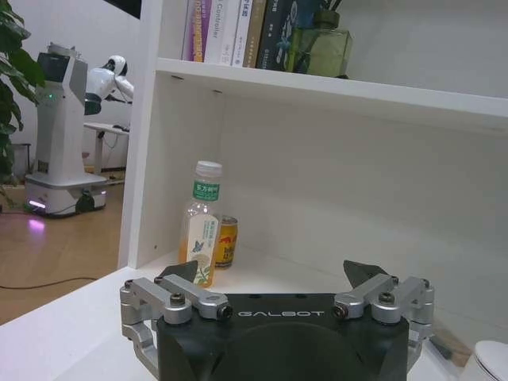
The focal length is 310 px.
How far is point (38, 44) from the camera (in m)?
3.266
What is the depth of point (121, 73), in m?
2.932
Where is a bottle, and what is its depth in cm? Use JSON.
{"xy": [202, 214], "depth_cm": 48.3}
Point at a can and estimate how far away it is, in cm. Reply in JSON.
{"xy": [228, 236], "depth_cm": 57.6}
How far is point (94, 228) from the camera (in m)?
2.486
